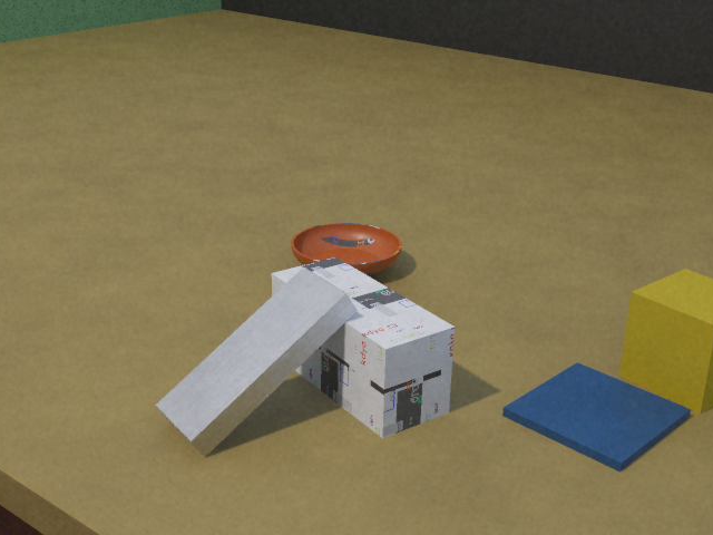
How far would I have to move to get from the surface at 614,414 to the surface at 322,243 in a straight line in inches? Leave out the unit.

12.4

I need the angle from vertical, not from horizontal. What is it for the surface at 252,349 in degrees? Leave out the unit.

58

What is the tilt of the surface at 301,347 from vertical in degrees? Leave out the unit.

0

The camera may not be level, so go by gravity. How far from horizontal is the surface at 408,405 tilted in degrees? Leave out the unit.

90

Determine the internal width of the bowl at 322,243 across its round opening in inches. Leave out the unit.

3.3

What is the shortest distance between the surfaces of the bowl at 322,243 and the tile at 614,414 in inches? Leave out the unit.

7.1

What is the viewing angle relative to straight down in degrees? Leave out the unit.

66

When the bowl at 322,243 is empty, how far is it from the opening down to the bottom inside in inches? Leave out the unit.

0.7

